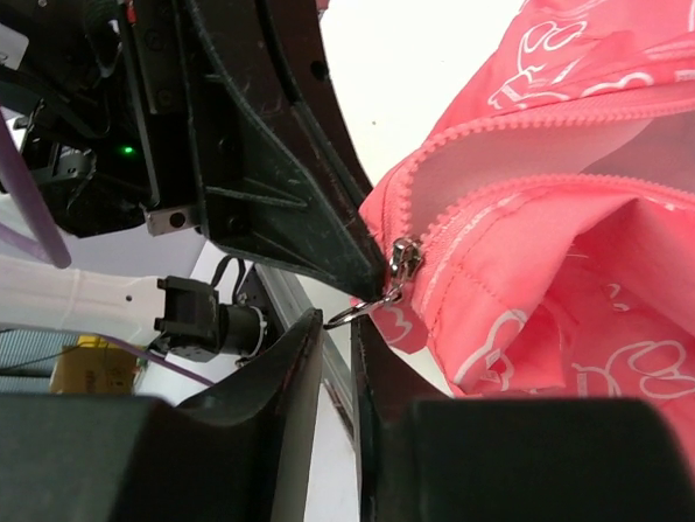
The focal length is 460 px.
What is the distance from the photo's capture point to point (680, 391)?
7.97 inches

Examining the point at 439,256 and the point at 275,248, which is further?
the point at 275,248

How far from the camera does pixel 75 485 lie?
0.098 feet

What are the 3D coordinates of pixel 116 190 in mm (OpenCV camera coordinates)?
(-133, -40, 264)

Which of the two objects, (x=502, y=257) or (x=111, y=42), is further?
(x=111, y=42)

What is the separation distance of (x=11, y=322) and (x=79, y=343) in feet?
2.85

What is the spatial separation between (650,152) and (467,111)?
11.5 centimetres

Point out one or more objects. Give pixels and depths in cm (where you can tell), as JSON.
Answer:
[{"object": "zipper teeth", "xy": [531, 122]}, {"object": "zipper slider", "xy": [401, 259], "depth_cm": 12.8}]

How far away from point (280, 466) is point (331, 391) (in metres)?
0.41

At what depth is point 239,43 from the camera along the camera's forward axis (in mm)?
150

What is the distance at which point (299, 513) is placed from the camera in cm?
9.7

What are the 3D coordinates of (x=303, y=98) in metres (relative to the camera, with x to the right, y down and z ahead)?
(-0.015, -0.055, 0.157)

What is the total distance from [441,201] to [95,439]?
0.11 metres

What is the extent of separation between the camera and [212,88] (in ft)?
0.54

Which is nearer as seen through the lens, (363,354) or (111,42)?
(363,354)

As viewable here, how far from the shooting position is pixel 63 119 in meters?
0.23

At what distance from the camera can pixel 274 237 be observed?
17.3 cm

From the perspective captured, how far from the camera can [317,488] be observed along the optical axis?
17.86 inches
